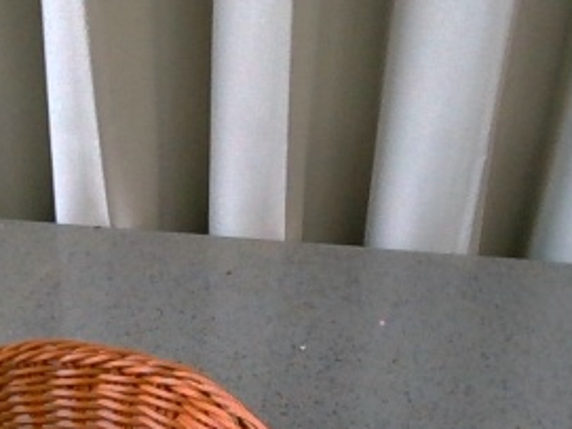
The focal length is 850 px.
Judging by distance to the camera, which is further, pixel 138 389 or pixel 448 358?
pixel 448 358

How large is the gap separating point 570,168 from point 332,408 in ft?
0.991

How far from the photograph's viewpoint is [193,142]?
0.697 meters

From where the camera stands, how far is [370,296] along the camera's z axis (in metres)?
0.627

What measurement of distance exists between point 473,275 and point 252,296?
0.177 metres

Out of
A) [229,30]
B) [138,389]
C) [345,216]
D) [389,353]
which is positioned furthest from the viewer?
[345,216]

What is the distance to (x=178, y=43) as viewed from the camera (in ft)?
2.132

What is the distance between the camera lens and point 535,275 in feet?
2.211

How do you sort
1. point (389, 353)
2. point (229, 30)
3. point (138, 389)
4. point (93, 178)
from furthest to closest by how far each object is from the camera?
point (93, 178) → point (229, 30) → point (389, 353) → point (138, 389)

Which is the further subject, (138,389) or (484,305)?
(484,305)

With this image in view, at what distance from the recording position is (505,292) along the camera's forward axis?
25.47 inches

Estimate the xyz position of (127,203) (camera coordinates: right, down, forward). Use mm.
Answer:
(-129, -8, 681)

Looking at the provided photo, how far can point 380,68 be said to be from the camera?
669mm

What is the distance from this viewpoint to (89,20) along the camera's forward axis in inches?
23.33

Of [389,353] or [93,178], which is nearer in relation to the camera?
[389,353]

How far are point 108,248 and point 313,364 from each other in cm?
21.6

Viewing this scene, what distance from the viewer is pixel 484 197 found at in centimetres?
67.7

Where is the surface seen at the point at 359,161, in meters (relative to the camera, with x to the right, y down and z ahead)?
(0.058, -0.041, 0.704)

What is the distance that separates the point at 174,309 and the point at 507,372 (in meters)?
0.228

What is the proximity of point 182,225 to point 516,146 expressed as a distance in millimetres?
275

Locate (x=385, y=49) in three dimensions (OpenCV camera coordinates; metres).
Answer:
(0.073, -0.122, 0.661)

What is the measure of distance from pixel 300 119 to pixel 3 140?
24.8 cm

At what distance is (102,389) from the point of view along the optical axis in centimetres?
41.1
